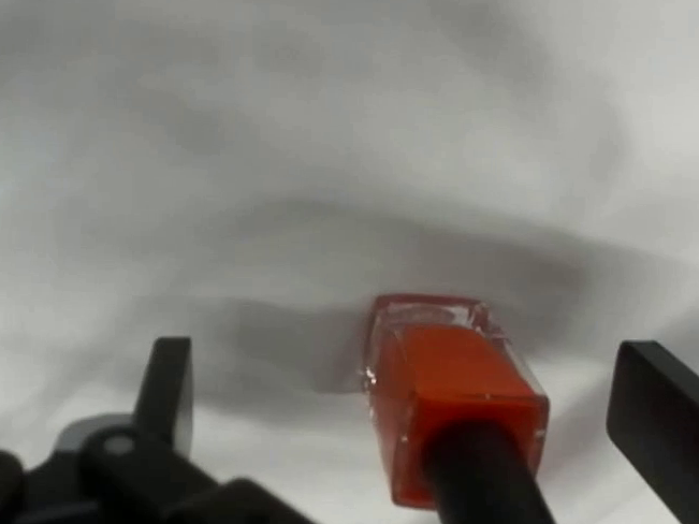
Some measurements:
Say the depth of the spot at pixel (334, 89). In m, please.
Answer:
0.161 meters
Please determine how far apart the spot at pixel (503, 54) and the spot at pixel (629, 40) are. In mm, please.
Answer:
25 millimeters
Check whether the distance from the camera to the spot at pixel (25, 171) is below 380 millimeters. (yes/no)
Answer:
yes
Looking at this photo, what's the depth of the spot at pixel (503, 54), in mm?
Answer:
162 millimeters
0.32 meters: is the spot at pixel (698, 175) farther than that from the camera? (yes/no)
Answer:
no
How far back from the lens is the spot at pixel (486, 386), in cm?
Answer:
15.1 centimeters
